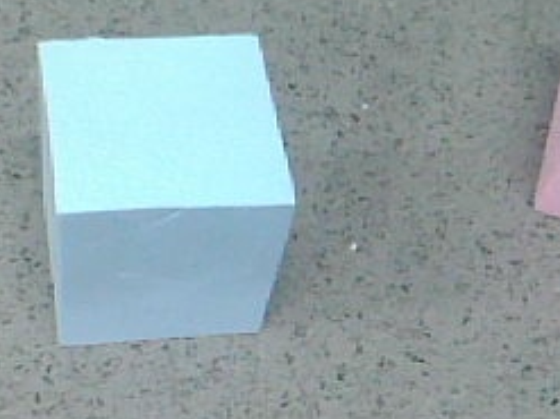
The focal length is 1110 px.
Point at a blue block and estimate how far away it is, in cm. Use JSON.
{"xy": [168, 184], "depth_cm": 27.6}
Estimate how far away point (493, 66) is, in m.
0.395
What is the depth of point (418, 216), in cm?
35.7
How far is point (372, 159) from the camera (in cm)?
36.8
